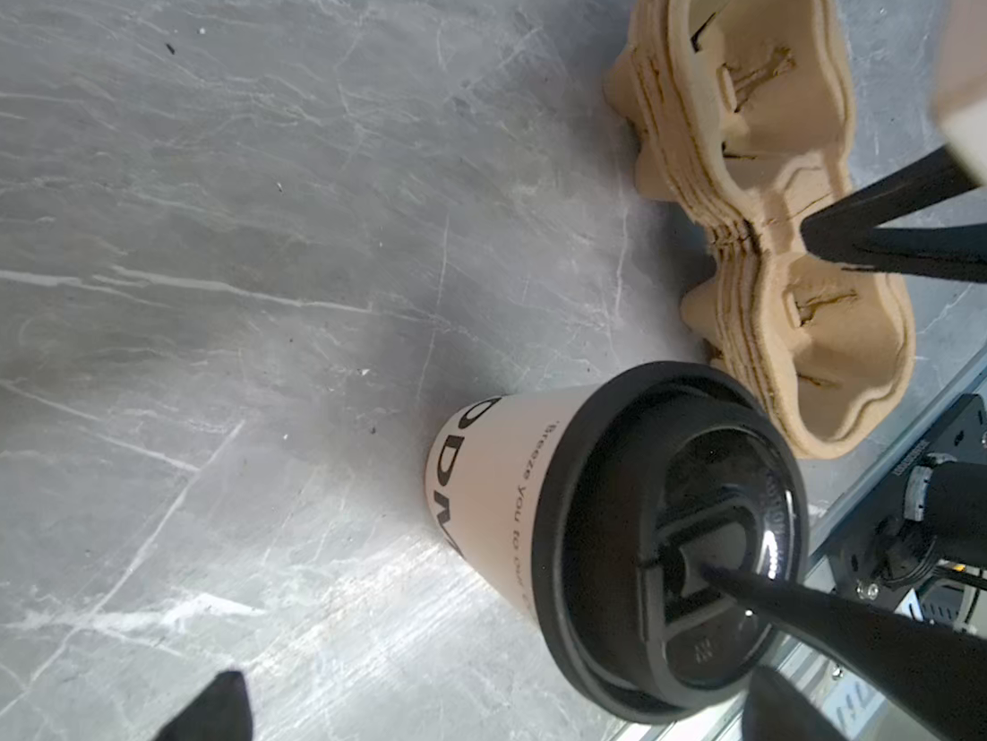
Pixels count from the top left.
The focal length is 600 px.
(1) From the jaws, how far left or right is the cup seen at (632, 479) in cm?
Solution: Right 3.0cm.
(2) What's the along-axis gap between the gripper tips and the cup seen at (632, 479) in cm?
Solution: Approximately 5.2cm.
